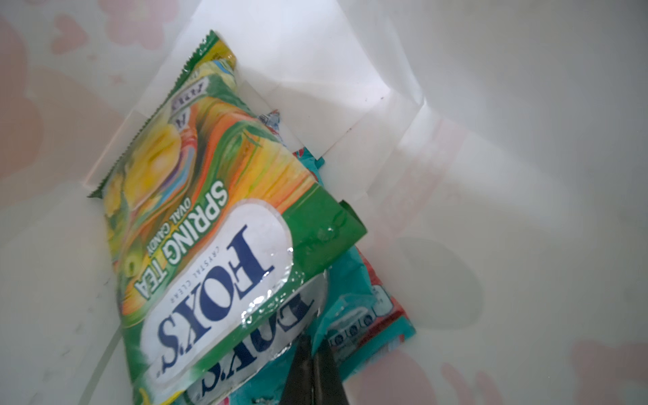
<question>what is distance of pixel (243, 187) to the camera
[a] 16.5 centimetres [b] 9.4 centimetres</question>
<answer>b</answer>
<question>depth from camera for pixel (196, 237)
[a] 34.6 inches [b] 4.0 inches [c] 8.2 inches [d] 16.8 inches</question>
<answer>b</answer>
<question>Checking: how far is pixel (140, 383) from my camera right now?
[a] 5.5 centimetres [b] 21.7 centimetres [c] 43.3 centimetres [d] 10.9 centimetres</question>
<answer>d</answer>
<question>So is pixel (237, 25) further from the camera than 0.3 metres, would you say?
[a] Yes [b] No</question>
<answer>b</answer>
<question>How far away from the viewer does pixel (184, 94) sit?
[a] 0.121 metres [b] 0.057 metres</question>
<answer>a</answer>
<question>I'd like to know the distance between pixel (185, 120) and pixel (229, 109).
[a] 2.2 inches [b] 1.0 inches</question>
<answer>b</answer>
